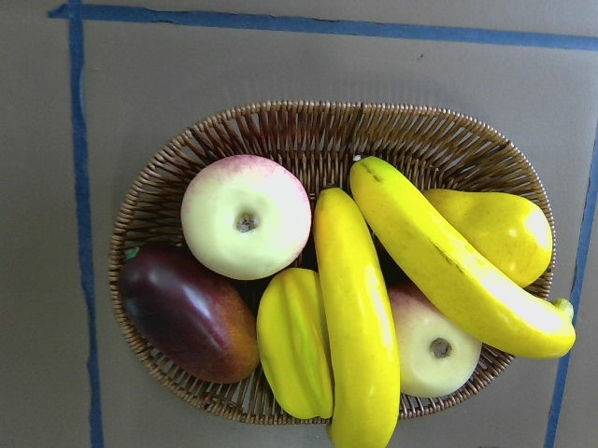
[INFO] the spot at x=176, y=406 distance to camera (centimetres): 35
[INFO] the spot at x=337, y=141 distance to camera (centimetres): 31
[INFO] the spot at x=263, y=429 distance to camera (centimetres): 36
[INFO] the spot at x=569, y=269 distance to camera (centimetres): 37
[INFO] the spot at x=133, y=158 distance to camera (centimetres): 31
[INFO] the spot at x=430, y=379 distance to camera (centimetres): 28
